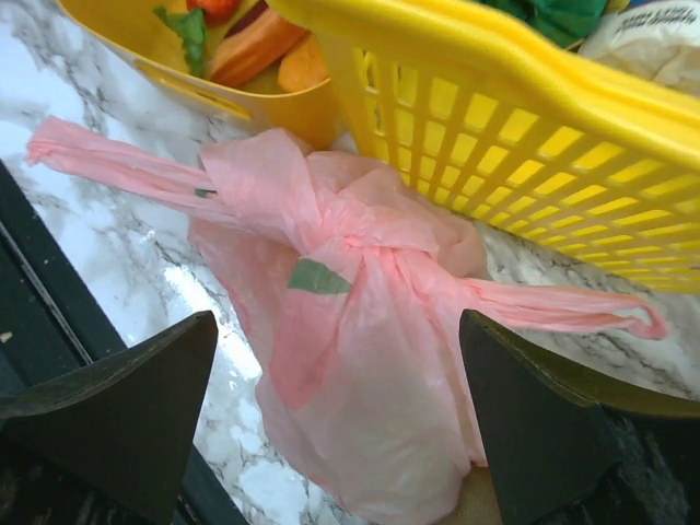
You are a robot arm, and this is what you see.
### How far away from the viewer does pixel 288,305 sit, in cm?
Roughly 20.3 centimetres.

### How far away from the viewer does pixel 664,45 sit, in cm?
Roughly 25.8 centimetres.

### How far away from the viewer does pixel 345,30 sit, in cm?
Roughly 12.8 centimetres.

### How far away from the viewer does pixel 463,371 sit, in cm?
Roughly 20.2 centimetres.

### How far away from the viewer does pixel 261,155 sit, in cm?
Roughly 23.2 centimetres.

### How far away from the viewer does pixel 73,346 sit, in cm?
Roughly 34.5 centimetres.

